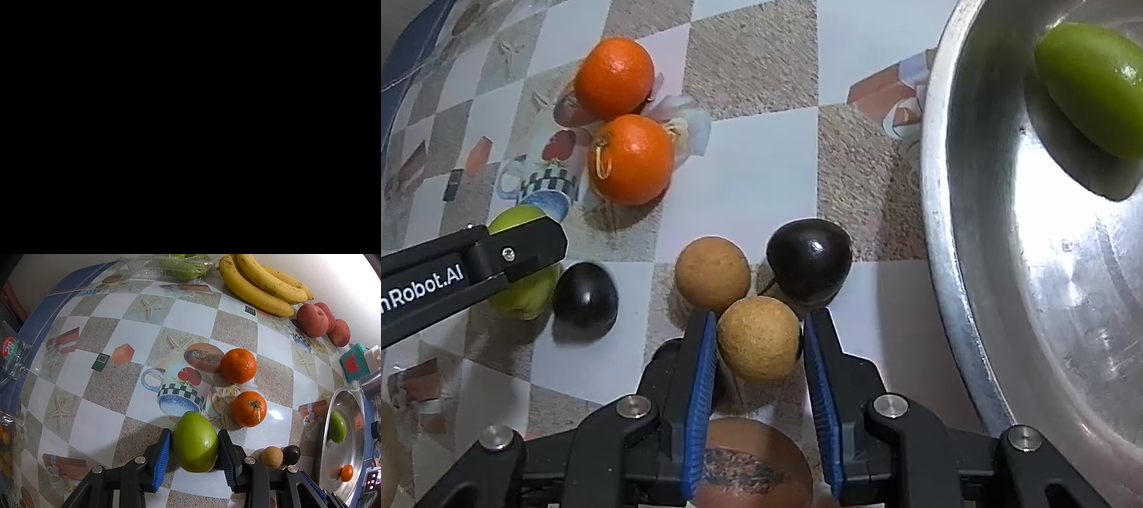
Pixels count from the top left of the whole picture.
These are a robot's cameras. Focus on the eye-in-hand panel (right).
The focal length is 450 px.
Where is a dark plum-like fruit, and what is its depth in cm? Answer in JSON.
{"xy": [808, 260], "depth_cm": 13.6}
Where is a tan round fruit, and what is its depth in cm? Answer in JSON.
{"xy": [759, 337], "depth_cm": 12.0}
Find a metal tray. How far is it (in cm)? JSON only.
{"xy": [999, 363], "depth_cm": 9.5}
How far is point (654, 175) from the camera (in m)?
0.173
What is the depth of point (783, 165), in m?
0.171
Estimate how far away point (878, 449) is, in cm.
7.0
